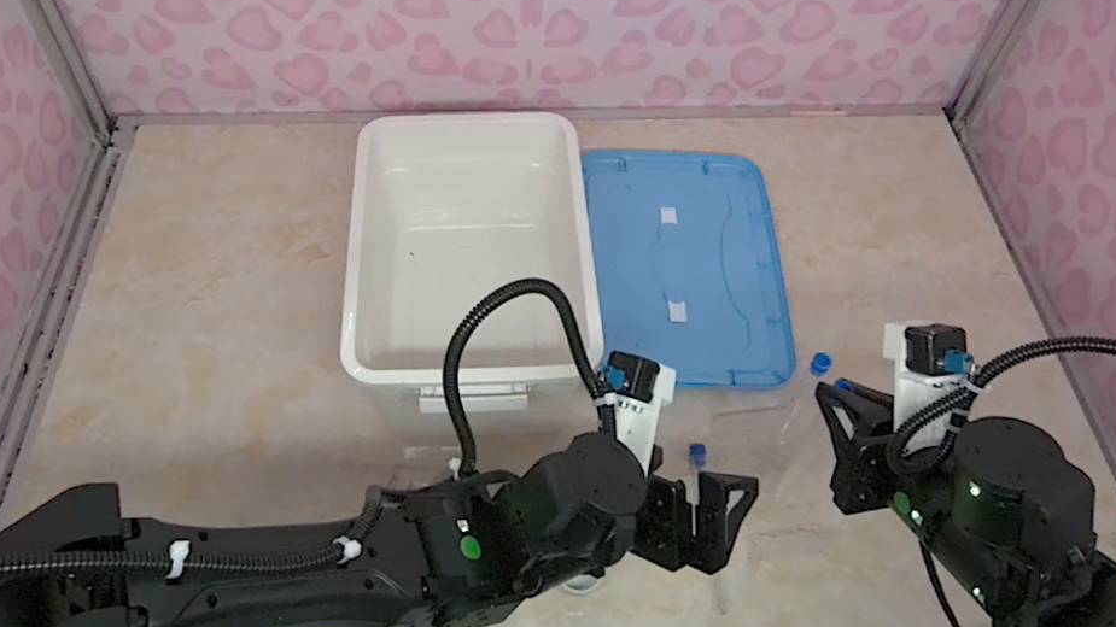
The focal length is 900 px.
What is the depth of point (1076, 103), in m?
1.050
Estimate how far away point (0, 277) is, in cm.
104.7
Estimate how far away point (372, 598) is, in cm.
51.5
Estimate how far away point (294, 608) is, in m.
0.493
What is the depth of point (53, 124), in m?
1.181
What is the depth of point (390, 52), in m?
1.189
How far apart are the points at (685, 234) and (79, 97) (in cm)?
81.1
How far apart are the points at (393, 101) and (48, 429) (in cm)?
58.6
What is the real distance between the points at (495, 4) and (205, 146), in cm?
43.3
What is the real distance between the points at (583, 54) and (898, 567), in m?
0.687
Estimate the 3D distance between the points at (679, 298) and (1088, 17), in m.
0.560
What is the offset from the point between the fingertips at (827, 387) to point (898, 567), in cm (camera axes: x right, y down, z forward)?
11.2, 19.6, 11.8
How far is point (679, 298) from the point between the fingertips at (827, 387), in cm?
31.1
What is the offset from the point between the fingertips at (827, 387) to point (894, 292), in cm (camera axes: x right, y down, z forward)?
19.8, -4.3, 31.4
